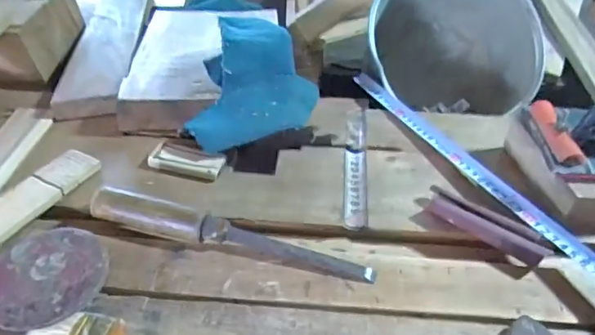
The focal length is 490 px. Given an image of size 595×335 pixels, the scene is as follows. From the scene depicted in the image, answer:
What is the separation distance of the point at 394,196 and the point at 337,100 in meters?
0.187

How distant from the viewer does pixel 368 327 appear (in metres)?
0.369

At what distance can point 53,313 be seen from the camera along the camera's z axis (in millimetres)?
359

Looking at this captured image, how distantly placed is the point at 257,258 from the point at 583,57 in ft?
2.091

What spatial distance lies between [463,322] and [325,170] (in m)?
0.196

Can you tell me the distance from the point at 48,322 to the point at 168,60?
35.0cm

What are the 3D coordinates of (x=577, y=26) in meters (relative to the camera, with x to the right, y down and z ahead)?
(0.461, -0.232, 0.799)

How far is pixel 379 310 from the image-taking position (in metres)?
0.380

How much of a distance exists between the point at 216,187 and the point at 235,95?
0.100 meters

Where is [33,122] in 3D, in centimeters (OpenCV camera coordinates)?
(-29.9, -5.0, 54.9)

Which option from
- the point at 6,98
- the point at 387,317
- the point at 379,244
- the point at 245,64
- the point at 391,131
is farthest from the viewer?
the point at 6,98

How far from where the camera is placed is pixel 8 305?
36.4 centimetres

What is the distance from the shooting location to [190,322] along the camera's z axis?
0.371 metres

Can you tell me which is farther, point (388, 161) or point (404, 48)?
point (404, 48)

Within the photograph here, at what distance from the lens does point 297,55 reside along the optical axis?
0.707 m

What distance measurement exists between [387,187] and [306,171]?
0.083 metres

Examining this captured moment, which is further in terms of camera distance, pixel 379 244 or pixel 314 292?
pixel 379 244

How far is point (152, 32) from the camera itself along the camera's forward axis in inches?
26.59

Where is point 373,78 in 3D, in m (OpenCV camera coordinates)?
(0.099, -0.115, 0.627)

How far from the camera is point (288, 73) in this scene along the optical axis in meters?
0.510

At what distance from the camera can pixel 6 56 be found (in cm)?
60.1

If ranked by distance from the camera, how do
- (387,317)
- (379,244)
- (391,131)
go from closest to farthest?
(387,317)
(379,244)
(391,131)

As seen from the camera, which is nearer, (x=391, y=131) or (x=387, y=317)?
(x=387, y=317)
